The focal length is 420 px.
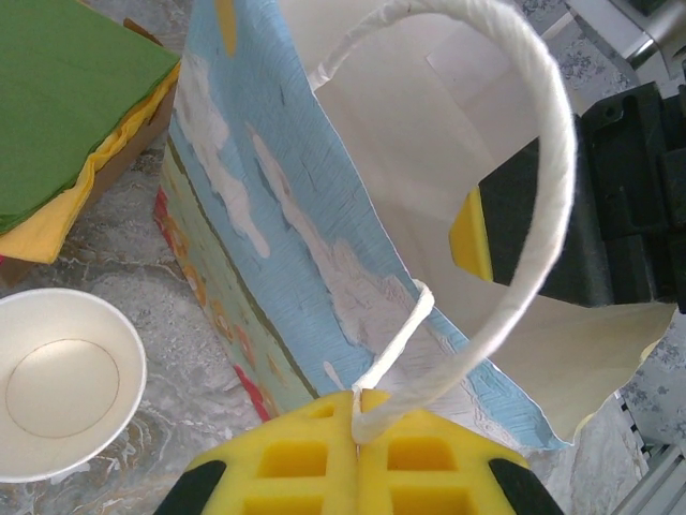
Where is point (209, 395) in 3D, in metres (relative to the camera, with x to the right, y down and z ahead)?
(-0.109, 0.107, 0.328)

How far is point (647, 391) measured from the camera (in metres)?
0.600

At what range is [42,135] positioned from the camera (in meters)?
0.275

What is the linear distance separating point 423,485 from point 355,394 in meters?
0.032

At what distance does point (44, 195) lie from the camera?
0.855 ft

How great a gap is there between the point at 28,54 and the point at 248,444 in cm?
34.9

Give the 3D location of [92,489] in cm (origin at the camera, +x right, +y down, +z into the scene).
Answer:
(-17.0, 15.4, 27.7)

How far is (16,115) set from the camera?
273mm

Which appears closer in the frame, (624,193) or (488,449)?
(488,449)

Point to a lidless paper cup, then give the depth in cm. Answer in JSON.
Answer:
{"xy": [66, 384], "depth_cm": 27.3}

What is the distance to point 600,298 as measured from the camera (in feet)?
0.405

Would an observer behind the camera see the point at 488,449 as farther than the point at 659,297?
No

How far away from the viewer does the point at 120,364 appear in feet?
0.926

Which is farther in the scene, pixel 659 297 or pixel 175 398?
pixel 175 398

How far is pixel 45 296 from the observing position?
213 mm

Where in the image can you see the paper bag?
[289, 215]

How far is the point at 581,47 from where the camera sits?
573 millimetres

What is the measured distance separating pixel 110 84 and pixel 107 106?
0.79 inches

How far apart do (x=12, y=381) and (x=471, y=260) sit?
0.285m
